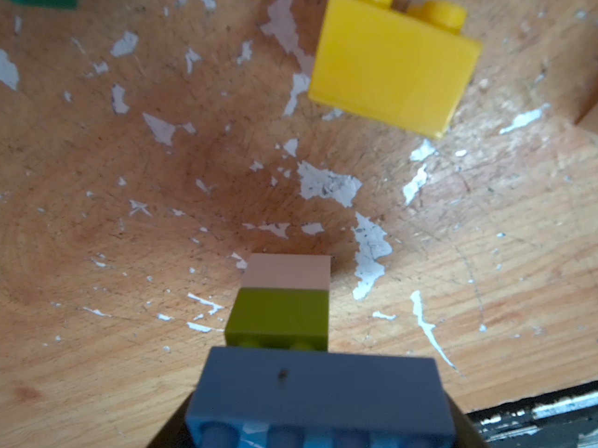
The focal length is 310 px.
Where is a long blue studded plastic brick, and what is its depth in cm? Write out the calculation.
Pixel: (342, 421)
Edge pixels: (187, 422), (454, 438)
Apparent size = √((454 − 187)² + (438 − 422)²) = 267 px
Actual size ≈ 5.9 cm
Depth = focal length × actual size ÷ apparent size = 310 × 5.9 ÷ 267 = 6.9 cm
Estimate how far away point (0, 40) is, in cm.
9.4
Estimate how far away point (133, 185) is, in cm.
11.5
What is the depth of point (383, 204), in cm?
11.4
